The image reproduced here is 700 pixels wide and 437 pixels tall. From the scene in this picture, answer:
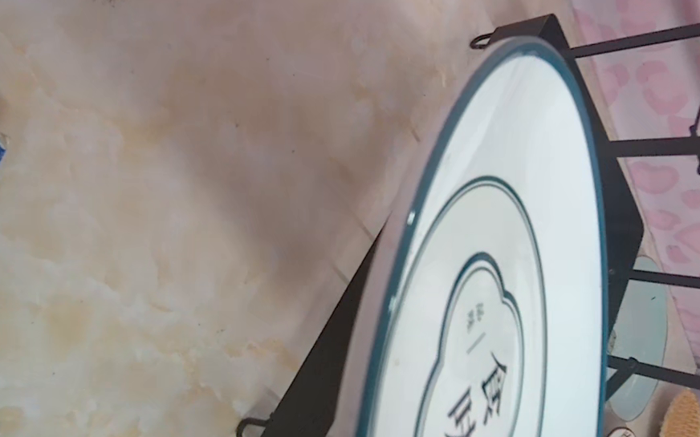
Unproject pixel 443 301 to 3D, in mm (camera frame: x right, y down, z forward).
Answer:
(24, 20, 143)

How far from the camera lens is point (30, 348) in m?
0.271

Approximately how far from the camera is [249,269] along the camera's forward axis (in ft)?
1.162

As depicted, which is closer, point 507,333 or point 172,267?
point 507,333

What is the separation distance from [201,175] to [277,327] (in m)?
0.112

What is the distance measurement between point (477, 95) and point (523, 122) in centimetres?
4.4

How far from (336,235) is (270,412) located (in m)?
0.125

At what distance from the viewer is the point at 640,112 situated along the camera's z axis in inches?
27.82

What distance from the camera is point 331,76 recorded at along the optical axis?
393 millimetres

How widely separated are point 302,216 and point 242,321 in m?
0.079

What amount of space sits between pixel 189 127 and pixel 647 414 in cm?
78.3

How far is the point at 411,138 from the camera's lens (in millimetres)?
450

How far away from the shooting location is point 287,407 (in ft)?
1.094

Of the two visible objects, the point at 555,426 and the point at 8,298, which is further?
the point at 8,298

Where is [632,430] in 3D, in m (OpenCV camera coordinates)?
(0.392, 0.276, 0.776)

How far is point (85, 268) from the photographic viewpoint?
28.7 cm

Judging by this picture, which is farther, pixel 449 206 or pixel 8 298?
pixel 8 298

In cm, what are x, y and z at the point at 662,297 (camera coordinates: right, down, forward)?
(44.0, 10.4, 78.5)

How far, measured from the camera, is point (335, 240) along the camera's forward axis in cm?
40.1

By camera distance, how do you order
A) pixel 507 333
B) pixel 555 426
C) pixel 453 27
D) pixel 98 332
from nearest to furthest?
pixel 507 333 → pixel 555 426 → pixel 98 332 → pixel 453 27

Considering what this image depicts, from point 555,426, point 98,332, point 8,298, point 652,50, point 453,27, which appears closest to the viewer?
point 555,426

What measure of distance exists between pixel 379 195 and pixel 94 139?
0.216m

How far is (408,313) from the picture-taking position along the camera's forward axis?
0.416 ft
